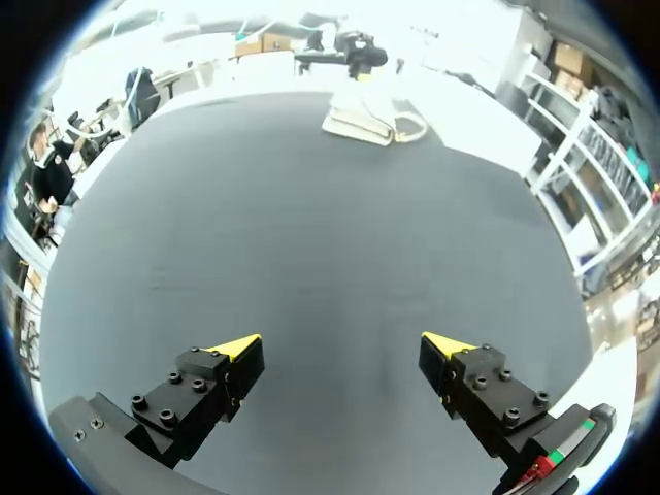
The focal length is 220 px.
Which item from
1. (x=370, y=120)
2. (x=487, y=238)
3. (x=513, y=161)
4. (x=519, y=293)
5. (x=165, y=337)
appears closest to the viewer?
(x=165, y=337)

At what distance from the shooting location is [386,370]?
189mm

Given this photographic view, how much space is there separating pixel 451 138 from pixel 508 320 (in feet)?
1.395

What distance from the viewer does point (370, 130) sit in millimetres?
378

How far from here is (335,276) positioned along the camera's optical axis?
0.770ft

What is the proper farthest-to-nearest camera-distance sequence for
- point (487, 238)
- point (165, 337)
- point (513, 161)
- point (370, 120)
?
point (513, 161)
point (370, 120)
point (487, 238)
point (165, 337)

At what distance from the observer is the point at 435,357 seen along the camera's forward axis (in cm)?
9.2

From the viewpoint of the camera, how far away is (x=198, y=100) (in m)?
0.502

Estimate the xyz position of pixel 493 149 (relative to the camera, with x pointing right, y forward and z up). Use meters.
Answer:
(0.405, 0.424, 0.286)

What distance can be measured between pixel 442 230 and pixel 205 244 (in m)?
0.320

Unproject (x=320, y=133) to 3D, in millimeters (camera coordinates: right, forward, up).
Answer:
(-41, 386, 245)

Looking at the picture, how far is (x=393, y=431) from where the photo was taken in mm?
157

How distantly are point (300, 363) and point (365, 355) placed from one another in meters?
0.062

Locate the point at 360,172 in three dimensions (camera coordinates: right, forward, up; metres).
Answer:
(0.031, 0.332, 0.134)

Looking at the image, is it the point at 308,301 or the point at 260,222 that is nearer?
the point at 308,301

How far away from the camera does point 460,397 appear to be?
62mm

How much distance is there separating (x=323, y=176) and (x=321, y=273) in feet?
0.527

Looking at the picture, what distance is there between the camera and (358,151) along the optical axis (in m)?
0.365

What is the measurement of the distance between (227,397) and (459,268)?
0.935ft

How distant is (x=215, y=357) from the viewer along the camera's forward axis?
7.4cm

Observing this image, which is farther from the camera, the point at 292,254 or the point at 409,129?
the point at 409,129

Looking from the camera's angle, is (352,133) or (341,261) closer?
(341,261)

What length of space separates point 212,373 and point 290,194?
10.30 inches
